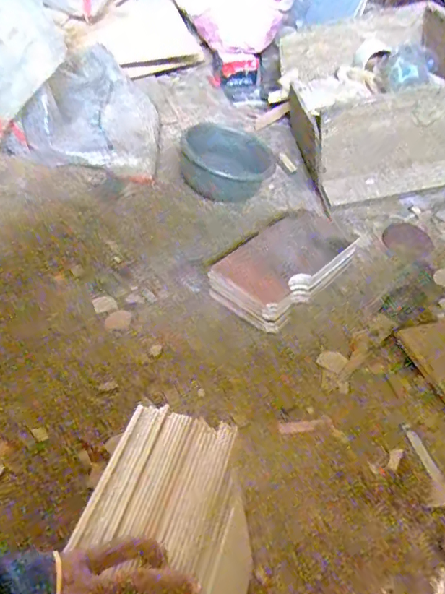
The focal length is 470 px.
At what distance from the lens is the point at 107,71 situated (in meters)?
1.13

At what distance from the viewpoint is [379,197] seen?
0.93 meters

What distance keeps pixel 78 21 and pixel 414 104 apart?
85.2cm

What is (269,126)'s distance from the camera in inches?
45.31

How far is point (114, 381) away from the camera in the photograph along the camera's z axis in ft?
2.27

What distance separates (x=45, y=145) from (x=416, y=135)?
0.75 m

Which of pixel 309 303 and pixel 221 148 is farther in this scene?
pixel 221 148

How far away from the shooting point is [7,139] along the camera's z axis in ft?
2.97

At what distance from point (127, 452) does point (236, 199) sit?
627 mm

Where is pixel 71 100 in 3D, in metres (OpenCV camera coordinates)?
(-0.313, -0.407, 0.965)

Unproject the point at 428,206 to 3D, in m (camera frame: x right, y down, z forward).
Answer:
(0.407, -0.179, 0.921)

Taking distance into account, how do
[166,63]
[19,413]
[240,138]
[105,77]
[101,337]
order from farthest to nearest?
[166,63], [105,77], [240,138], [101,337], [19,413]

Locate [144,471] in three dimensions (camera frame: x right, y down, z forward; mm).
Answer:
(-70, 157, 420)

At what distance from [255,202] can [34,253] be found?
44.2cm

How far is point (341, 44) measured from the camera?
1179 mm

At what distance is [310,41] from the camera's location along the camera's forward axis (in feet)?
3.93

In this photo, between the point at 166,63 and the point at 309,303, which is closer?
the point at 309,303

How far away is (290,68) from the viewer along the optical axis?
4.008ft

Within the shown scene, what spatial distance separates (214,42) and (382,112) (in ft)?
2.05

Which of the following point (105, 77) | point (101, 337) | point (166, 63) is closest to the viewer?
point (101, 337)

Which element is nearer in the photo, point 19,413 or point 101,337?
point 19,413

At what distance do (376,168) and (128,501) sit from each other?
2.561 ft

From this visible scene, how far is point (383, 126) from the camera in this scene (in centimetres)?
90.4
